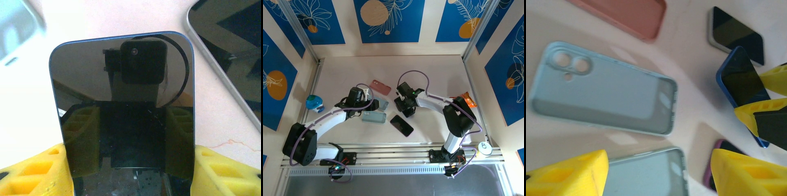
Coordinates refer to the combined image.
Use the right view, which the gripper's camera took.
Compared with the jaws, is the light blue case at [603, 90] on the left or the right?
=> left
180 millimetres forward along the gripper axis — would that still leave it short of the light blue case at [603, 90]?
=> no
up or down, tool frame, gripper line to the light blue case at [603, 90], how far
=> 4 millimetres up
